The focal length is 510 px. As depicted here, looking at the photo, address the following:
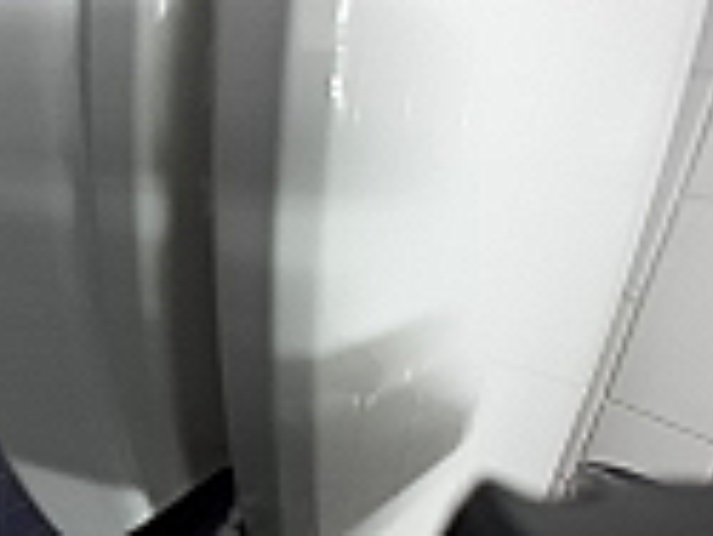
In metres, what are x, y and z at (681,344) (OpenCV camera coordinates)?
(0.227, 0.054, 0.376)

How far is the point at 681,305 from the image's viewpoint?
376 millimetres

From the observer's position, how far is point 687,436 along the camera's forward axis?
0.374 metres

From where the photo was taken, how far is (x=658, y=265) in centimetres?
38.2

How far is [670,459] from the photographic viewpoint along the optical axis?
1.243 ft

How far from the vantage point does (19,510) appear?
55.4 centimetres

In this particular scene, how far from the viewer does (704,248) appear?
1.213ft

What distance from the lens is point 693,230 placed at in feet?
1.223

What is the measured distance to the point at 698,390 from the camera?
1.216 feet

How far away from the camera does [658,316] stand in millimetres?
382

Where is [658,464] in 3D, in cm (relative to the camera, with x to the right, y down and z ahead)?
(21.6, 14.2, 38.2)

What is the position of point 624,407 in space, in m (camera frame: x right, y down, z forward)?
(0.197, 0.104, 0.392)
